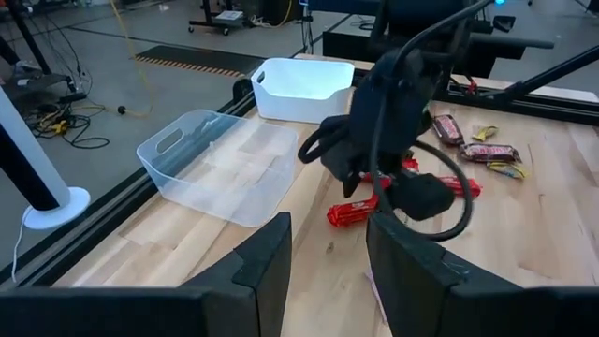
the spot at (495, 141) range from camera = 0.56 metres.
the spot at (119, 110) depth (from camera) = 2.49 metres.
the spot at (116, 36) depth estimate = 4.07 metres.
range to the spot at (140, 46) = 3.74 metres.
